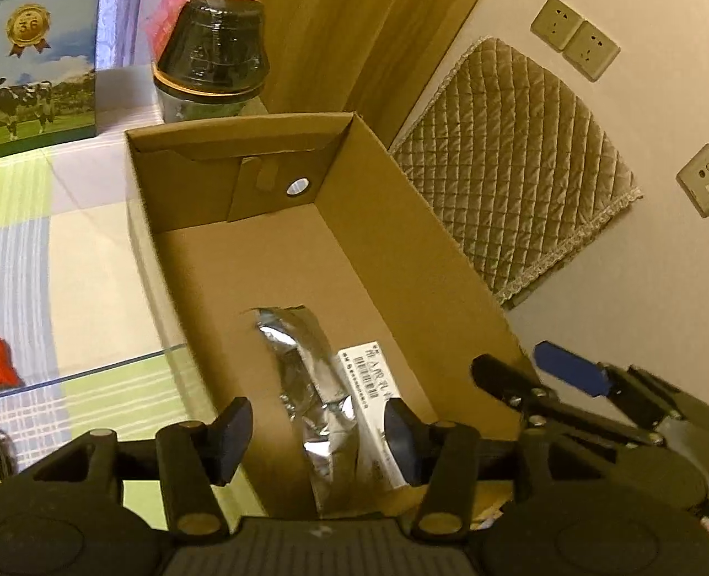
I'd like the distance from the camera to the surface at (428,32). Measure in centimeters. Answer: About 72.2 centimeters
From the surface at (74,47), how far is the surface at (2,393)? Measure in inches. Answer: About 13.0 inches
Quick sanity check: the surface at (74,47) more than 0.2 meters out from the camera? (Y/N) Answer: Y
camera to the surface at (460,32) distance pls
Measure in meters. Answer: About 0.749 meters
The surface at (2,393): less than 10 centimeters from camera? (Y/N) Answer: N
